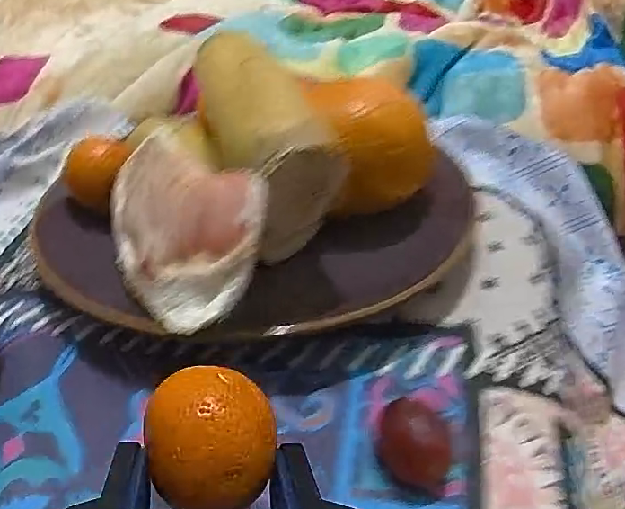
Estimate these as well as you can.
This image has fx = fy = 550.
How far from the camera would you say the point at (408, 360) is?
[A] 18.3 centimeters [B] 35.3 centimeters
A

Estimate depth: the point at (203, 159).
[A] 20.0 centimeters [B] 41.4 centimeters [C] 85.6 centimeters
A

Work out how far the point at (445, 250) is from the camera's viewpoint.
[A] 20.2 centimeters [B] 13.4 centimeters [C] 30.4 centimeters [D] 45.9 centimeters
A

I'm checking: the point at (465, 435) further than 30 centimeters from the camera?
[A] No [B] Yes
A

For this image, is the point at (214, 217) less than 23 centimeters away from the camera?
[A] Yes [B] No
A

